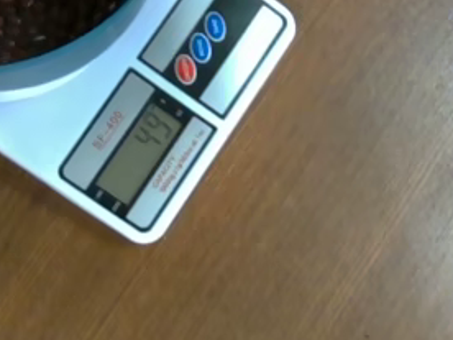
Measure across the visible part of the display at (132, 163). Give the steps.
Physical size ≈ 5.1 cm
Opposite edges: (112, 194), (166, 114)
Size in pixels = √((166 - 112)² + (194 - 114)²) = 97 px
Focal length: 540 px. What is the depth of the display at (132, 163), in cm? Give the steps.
Distance = focal length · physical size / size in pixels = 540 · 5.1 / 97 = 28.4 cm
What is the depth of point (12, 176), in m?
0.292
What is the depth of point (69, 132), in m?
0.273
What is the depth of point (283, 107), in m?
0.303
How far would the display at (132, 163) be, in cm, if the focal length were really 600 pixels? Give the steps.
Distance = focal length · physical size / size in pixels = 600 · 5.1 / 97 = 31.5 cm
